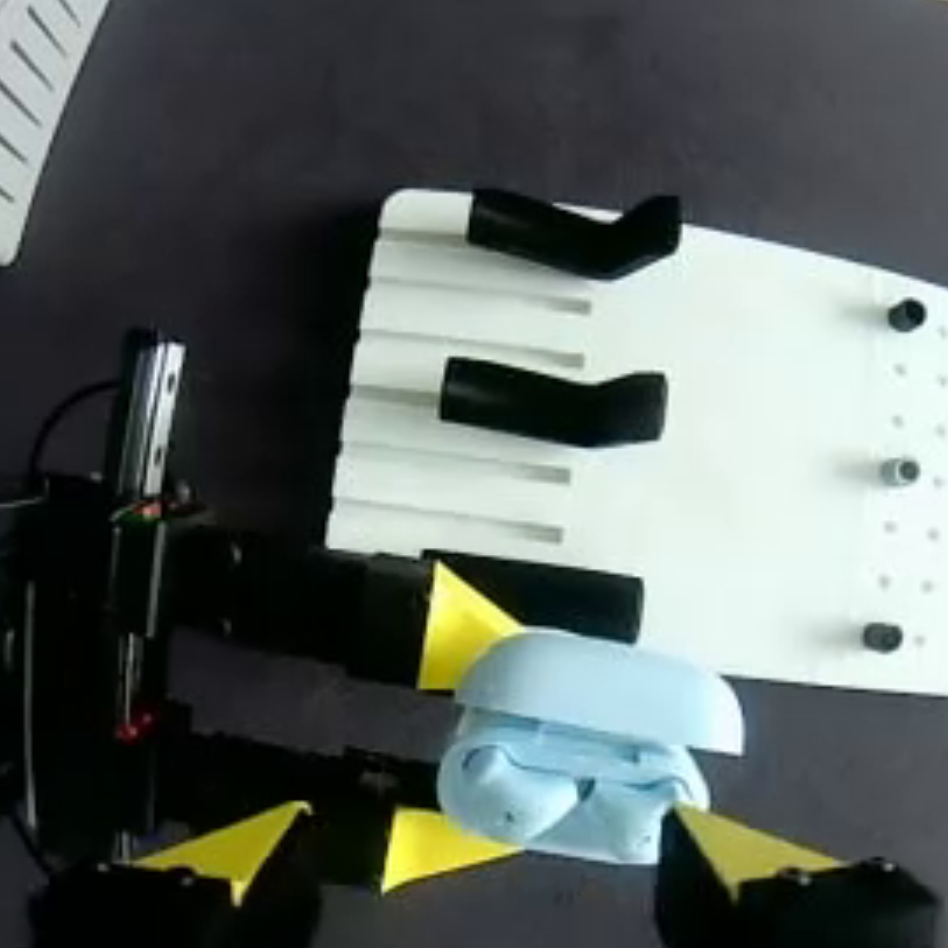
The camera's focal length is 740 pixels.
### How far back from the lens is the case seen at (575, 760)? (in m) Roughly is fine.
The camera is 0.12 meters from the case seen at (575, 760).

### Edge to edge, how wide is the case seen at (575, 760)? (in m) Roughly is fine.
Something like 0.05 meters.

